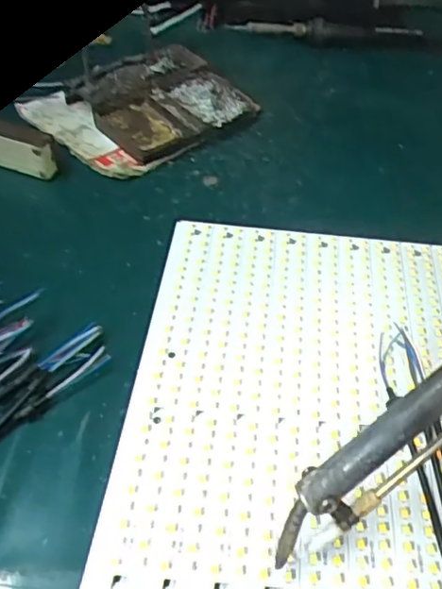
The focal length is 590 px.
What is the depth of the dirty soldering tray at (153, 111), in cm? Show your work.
Opposite edges: (16, 103), (259, 111)
Real size ≈ 19.2 cm
Apparent size = √((259 − 16)² + (111 − 103)²) = 243 px
Distance from the camera = focal length × real size / apparent size = 590 × 19.2 / 243 = 46.6 cm
